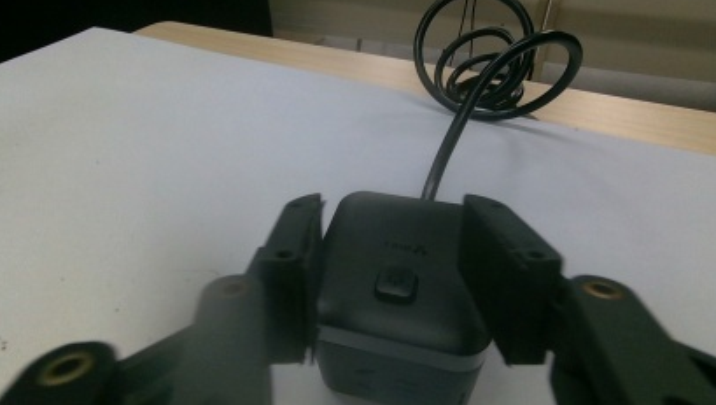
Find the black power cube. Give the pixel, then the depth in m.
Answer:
(400, 288), 0.116 m

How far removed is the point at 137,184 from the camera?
257 millimetres

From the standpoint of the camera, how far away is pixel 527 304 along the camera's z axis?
72mm

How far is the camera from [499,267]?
0.079 m

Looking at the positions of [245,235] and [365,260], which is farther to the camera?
[245,235]

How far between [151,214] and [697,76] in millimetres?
1415

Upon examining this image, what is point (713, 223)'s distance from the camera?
0.199m

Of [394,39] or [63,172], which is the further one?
[394,39]

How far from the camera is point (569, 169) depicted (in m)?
0.239

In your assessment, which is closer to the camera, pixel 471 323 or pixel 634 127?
pixel 471 323

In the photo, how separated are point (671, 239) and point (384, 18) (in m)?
1.360

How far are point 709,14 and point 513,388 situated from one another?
4.290 ft

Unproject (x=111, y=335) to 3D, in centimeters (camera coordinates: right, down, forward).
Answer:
(-11.5, 6.2, 17.7)

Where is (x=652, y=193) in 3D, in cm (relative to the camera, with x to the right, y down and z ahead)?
(17.0, -0.5, 21.8)

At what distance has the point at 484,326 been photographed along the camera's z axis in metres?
0.095

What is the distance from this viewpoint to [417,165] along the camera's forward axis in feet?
0.819

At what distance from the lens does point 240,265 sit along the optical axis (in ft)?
0.658

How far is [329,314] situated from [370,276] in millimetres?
18
